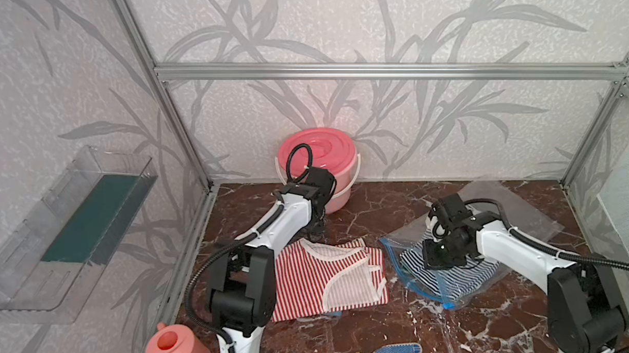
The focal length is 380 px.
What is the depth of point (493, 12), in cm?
87.4
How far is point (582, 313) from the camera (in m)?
0.51
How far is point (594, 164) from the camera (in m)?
1.15
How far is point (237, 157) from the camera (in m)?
1.20
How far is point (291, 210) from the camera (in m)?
0.69
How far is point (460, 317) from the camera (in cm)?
93.5
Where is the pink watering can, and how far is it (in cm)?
(174, 352), 76.5 cm
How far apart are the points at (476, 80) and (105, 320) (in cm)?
105.8
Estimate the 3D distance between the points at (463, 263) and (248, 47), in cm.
73.5
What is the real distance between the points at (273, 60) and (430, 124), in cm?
46.7
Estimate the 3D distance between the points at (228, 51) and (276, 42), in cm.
12.6
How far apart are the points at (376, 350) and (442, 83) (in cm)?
70.2
